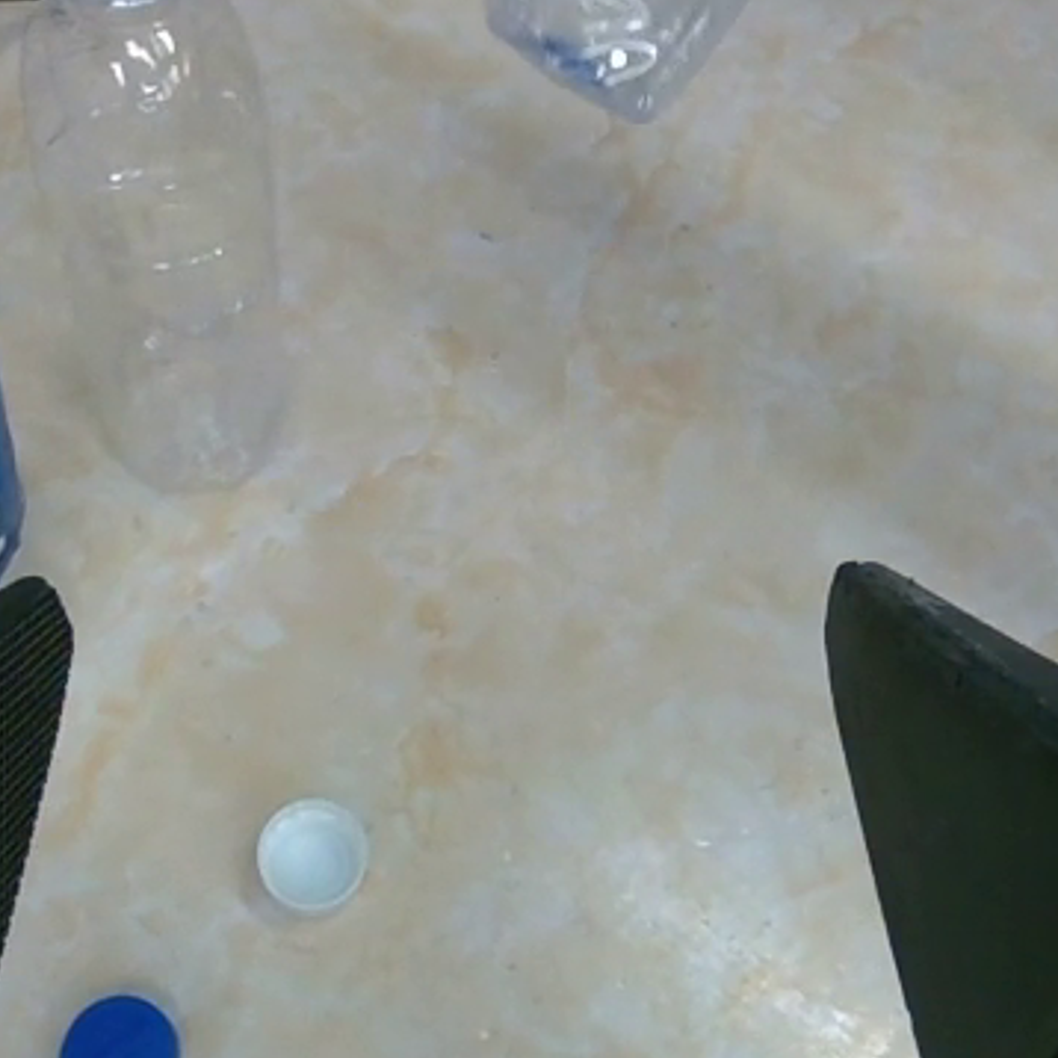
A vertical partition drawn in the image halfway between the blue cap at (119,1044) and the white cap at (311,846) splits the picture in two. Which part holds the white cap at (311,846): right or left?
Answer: Right
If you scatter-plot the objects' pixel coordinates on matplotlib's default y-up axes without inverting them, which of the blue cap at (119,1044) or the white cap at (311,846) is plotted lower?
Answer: The white cap
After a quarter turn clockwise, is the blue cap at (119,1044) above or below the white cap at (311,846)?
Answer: Above
